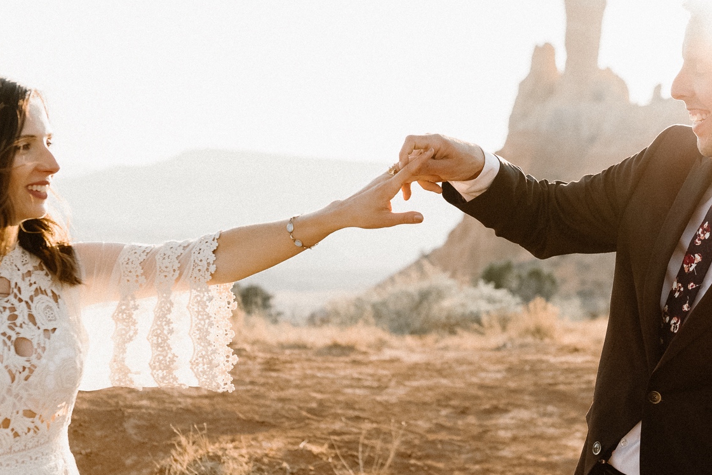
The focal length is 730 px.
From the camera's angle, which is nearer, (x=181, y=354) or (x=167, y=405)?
(x=181, y=354)

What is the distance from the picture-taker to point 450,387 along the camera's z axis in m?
7.20

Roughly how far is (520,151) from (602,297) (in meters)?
15.4

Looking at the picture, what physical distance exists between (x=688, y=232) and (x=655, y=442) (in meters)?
0.67

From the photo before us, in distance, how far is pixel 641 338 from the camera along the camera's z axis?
7.25ft

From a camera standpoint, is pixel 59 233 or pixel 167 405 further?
pixel 167 405

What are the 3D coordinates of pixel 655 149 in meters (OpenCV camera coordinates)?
(1.02, -0.30, 2.47)

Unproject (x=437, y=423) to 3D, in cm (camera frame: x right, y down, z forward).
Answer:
(67, 153, 590)

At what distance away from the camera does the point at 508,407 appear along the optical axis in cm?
663

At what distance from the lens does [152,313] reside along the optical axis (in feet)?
8.02

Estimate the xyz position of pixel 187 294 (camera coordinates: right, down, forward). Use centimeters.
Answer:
(-56, 19, 244)

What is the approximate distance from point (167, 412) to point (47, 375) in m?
3.42

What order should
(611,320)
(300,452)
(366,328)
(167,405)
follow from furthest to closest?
(366,328) → (167,405) → (300,452) → (611,320)

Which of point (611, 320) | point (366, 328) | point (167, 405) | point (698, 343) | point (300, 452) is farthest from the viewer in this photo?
point (366, 328)

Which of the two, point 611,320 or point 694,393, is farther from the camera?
point 611,320

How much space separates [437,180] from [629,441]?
1.16 m

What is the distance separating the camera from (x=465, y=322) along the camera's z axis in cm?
1295

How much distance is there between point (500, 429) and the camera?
596 centimetres

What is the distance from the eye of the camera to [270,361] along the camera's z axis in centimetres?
750

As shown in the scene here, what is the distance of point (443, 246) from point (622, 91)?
14767mm

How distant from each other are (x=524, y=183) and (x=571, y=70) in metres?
43.4

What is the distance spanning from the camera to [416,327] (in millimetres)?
13440

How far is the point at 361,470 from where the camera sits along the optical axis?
4.33 metres
